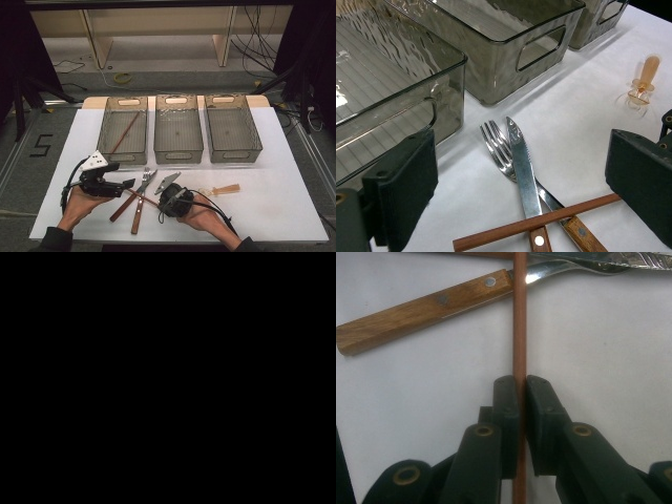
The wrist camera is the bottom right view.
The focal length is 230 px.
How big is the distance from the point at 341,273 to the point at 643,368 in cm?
18.4

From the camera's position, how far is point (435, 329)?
4.97 inches

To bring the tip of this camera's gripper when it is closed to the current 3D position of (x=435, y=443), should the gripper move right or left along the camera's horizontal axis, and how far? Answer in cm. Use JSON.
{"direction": "left", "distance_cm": 4.0}

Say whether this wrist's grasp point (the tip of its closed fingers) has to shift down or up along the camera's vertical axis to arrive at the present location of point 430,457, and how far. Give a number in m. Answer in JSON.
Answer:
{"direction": "down", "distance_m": 0.032}

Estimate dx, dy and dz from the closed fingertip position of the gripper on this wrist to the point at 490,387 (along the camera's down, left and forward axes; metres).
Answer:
(-0.002, 0.013, 0.004)

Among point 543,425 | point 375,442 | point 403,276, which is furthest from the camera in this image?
point 403,276

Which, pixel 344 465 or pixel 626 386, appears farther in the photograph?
pixel 344 465

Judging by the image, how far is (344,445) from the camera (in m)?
0.112

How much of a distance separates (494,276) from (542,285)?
0.096 ft

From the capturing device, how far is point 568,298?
0.127 m

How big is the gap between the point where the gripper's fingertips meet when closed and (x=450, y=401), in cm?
3.4

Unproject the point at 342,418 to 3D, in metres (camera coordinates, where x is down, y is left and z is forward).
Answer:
(0.021, 0.084, 0.116)

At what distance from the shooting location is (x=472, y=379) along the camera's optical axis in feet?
0.386

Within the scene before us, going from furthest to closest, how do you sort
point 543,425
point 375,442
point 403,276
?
point 403,276, point 375,442, point 543,425

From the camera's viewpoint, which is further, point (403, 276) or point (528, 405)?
point (403, 276)

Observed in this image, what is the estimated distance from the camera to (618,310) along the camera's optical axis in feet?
0.405

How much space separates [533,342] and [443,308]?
50mm

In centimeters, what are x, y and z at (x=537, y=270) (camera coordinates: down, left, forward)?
(-5.9, -1.9, 12.5)

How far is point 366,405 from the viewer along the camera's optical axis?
0.117 meters

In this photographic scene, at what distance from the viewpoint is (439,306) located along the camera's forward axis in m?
0.117

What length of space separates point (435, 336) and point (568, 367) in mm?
73

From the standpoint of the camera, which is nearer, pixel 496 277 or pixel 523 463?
pixel 523 463

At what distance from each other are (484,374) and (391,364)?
0.052m

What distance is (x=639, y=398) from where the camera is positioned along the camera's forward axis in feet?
0.364

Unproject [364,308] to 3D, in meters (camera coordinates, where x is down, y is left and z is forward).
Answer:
(-0.041, 0.083, 0.132)

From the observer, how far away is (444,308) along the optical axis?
117 mm
